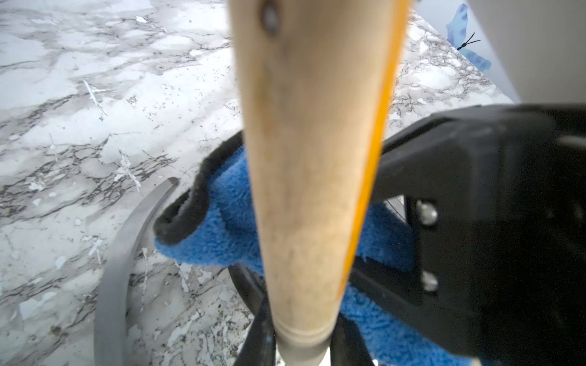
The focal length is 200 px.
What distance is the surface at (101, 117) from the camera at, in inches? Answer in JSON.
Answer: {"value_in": 7.2}
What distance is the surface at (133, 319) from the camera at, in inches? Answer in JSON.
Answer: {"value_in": 5.3}
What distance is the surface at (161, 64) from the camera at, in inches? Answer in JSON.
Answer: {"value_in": 8.8}
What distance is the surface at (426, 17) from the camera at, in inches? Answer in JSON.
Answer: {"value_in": 18.9}
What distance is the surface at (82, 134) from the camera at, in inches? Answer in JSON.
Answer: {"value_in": 6.8}
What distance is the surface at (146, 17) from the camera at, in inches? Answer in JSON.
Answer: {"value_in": 9.8}
